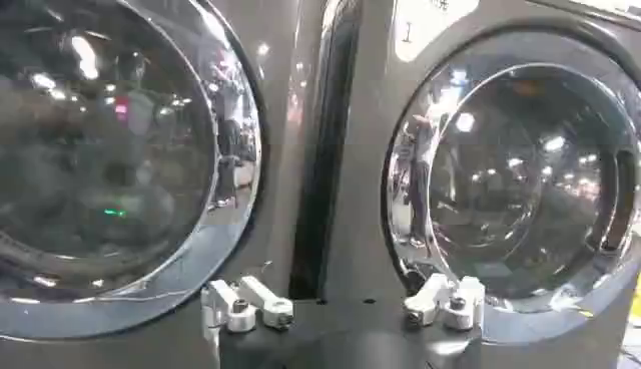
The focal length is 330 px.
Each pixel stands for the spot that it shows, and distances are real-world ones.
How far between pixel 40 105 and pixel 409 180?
0.590m

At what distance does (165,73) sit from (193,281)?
0.334 meters

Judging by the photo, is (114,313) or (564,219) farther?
(564,219)

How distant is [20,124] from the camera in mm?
484

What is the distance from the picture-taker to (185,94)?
512 millimetres

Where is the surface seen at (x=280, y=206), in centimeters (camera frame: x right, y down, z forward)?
(-7.7, 2.6, 58.4)

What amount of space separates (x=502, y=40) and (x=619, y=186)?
1.387ft

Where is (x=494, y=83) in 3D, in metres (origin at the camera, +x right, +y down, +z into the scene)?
(0.320, -0.202, 0.621)

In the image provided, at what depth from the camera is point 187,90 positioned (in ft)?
1.654

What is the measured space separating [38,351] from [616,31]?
3.802 feet

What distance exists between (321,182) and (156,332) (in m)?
0.383

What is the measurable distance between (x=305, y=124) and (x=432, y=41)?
10.06 inches

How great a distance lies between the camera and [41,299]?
0.477 metres

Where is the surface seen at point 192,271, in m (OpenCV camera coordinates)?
(-0.217, 0.132, 0.544)

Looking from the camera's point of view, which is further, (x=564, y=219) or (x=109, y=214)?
(x=564, y=219)

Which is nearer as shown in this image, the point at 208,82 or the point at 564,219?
the point at 208,82

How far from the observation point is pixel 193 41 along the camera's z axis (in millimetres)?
470

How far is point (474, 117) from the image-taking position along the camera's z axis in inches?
25.23

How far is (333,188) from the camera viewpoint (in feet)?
1.926

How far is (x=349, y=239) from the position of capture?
58.2 cm

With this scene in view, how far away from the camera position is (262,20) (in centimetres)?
51.4
